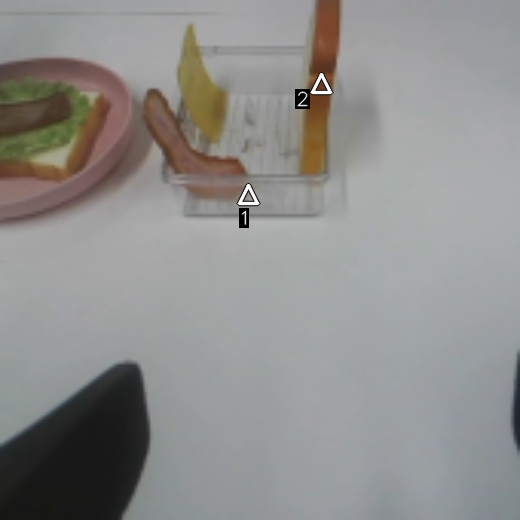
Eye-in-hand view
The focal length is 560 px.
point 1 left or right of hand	Left.
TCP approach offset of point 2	34.1 cm.
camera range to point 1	46.0 cm.
